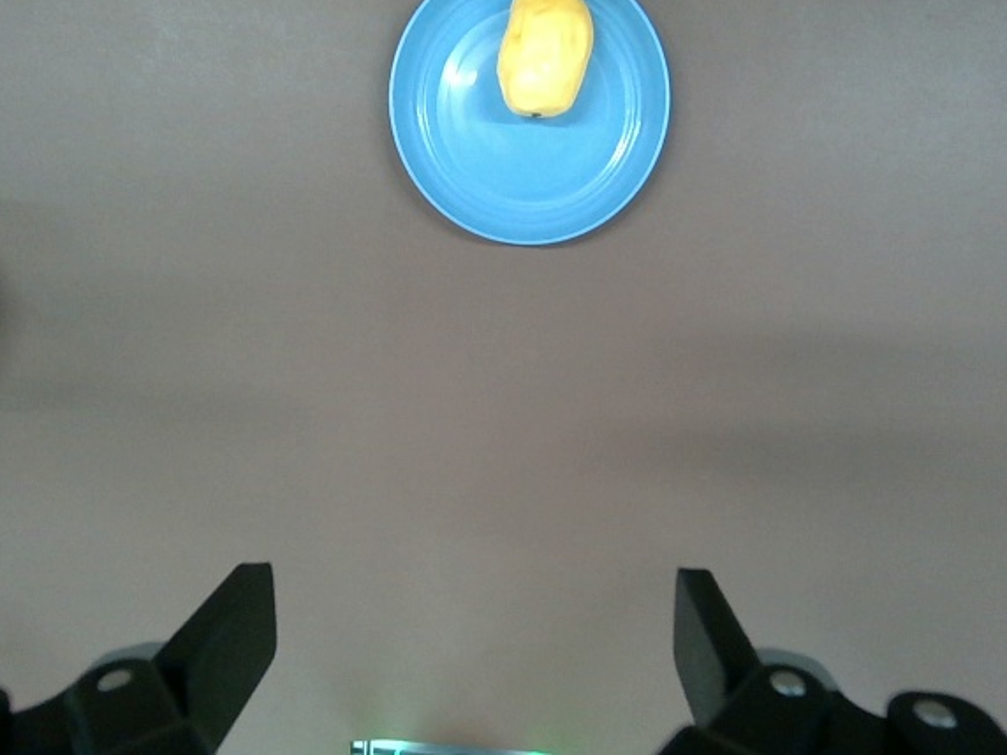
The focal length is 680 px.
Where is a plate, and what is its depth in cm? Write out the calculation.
Position in the image: (514, 178)
Edges: (389, 97), (669, 97)
Size in pixels = 669 - 389 = 280 px
Actual size ≈ 20.0 cm
Distance = focal length * actual size / size in pixels = 680 * 20.0 / 280 = 48.6 cm
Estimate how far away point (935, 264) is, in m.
0.524
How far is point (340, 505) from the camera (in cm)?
58.6
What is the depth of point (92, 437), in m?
0.577
